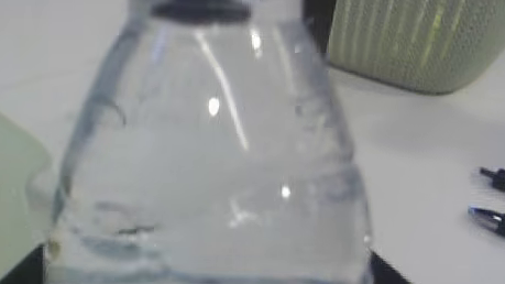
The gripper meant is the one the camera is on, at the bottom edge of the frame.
How big is the sideways gap from the hand to the basket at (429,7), and which way?
Right 17.6 cm

How far in the gripper's pointing direction does the basket lie beyond the fingertips?
31.9 cm

